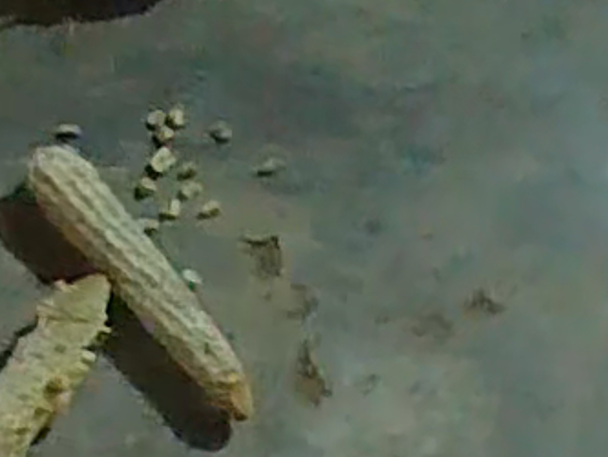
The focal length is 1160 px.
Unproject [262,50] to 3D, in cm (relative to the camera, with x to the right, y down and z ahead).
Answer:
(-2.4, -10.1, 66.0)

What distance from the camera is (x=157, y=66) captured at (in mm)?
653

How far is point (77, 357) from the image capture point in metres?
0.524

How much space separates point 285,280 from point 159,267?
0.064 m

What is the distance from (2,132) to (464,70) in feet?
0.838

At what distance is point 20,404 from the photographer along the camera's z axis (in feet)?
1.659

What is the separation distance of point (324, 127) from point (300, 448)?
19.4 cm

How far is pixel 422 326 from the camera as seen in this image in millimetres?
570

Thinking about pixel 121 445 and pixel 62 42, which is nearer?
pixel 121 445

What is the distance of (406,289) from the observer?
581mm

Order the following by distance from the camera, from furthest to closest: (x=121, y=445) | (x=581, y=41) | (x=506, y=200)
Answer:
(x=581, y=41) > (x=506, y=200) > (x=121, y=445)

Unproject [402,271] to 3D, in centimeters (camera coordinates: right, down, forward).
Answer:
(4.9, 2.2, 58.7)

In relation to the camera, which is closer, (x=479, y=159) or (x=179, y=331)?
(x=179, y=331)

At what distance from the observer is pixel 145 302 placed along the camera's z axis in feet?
1.783

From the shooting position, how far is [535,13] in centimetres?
68.9

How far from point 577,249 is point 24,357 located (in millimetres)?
285

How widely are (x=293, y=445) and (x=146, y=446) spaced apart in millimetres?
66

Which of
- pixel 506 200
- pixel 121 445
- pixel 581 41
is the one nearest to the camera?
pixel 121 445

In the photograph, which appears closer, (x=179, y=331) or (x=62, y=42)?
(x=179, y=331)

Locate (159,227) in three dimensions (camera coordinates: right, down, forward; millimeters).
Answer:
(-74, 0, 589)

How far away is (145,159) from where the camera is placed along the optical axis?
62.0 centimetres

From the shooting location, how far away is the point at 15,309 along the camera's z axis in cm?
56.5

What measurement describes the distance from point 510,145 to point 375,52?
9.3cm
